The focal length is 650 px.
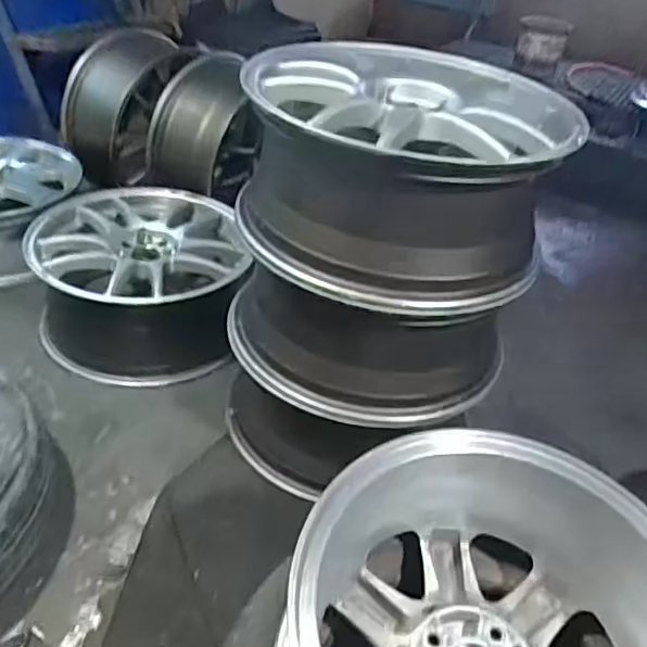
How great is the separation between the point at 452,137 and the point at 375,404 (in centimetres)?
41.4

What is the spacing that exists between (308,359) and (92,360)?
0.542m

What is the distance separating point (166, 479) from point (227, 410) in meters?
0.179

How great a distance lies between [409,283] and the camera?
0.850 m

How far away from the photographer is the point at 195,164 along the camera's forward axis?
1.511 meters

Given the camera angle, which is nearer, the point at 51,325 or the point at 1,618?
the point at 1,618

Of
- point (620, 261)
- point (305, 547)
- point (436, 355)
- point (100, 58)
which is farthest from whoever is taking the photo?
point (620, 261)

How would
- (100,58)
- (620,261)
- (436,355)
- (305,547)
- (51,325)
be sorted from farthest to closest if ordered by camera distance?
(620,261), (100,58), (51,325), (436,355), (305,547)

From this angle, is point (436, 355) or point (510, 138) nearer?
point (510, 138)

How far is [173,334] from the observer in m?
1.347

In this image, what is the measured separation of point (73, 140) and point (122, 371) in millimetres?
688

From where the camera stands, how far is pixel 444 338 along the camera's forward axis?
0.984m

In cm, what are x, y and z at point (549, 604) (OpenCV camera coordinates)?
(27.1, 33.6, 77.5)

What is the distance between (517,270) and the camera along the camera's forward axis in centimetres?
91.6

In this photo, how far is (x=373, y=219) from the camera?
794mm

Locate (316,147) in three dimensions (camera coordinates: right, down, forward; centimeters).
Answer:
(-0.9, -23.3, 85.5)

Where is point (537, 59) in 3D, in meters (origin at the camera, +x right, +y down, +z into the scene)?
(0.876, -1.080, 2.646)

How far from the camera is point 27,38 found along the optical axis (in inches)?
69.01

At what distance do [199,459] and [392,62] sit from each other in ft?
2.429

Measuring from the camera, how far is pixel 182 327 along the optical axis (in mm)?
1351

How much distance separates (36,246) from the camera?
4.069 feet

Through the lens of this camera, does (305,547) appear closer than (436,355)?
Yes

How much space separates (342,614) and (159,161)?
116.6 centimetres
